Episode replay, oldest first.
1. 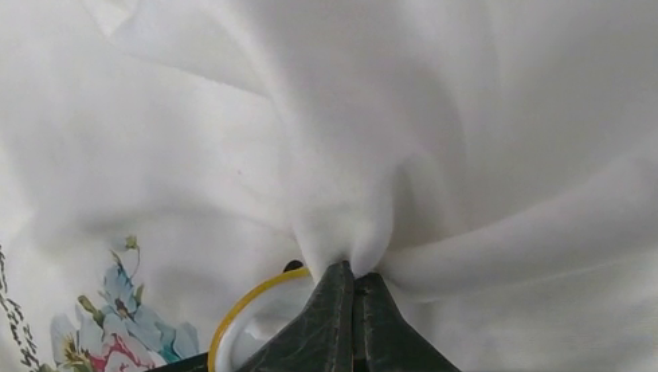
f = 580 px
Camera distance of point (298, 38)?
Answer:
I'd estimate 0.136 m.
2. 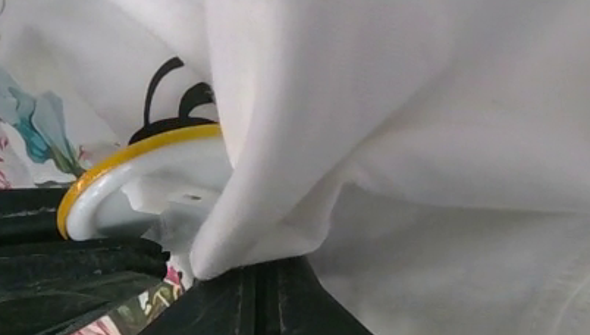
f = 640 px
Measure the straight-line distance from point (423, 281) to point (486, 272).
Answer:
The distance is about 0.014 m.
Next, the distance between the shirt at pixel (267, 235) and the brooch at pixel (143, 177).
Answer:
I get 0.025 m.
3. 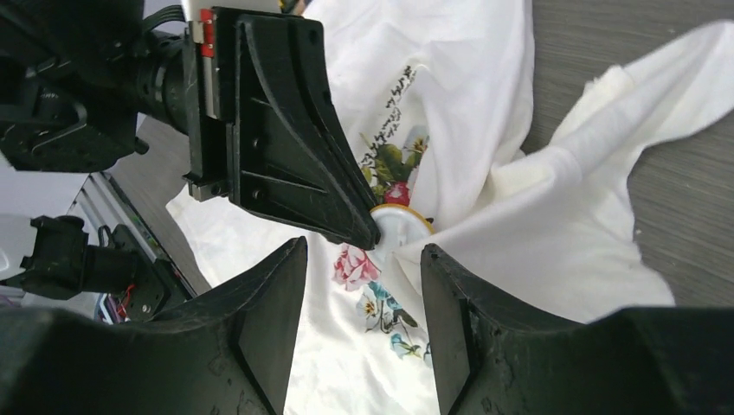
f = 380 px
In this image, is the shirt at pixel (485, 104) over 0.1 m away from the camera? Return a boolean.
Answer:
true
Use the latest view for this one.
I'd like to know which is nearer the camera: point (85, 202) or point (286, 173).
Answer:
point (286, 173)
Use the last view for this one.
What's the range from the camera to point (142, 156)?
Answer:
0.643 m, roughly.
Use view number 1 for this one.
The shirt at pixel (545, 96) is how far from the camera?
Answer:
Looks like 0.123 m.
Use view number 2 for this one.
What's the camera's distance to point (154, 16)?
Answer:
It's roughly 0.147 m from the lens.
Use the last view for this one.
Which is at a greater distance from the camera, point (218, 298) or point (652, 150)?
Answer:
It would be point (652, 150).
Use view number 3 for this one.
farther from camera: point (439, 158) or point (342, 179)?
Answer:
Point (439, 158), I'd say.
